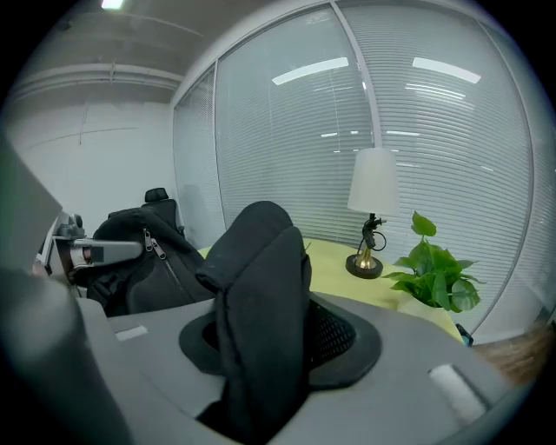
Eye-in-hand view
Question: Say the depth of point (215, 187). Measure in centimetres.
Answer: Roughly 106 centimetres from the viewpoint.

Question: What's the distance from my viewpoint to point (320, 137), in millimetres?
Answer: Close to 563 millimetres.

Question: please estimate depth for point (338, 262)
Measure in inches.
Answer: It's about 19 inches away.

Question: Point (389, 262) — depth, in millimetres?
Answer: Maybe 524 millimetres.

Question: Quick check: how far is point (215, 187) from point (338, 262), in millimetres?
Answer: Roughly 1074 millimetres in a straight line.

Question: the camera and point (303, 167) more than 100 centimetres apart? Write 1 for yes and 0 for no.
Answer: 0

